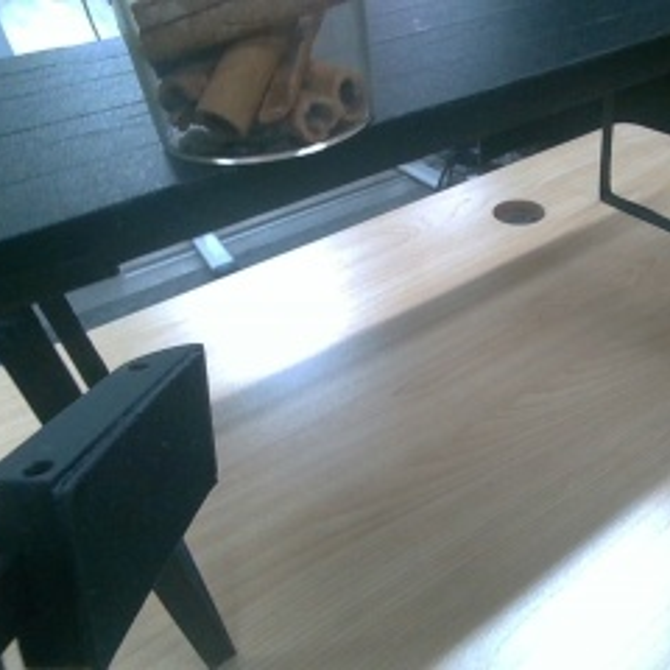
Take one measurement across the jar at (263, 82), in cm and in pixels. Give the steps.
Physical size ≈ 5.8 cm
Opposite edges: (140, 82), (367, 82)
Apparent size = 367 - 140 = 227 px
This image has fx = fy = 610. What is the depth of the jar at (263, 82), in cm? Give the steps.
Distance = focal length · physical size / apparent size = 610 · 5.8 / 227 = 15.6 cm
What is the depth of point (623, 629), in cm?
27.1
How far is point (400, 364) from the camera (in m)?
0.418
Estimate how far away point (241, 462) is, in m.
0.361
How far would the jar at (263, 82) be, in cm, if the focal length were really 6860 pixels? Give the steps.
Distance = focal length · physical size / apparent size = 6860 · 5.8 / 227 = 175.3 cm
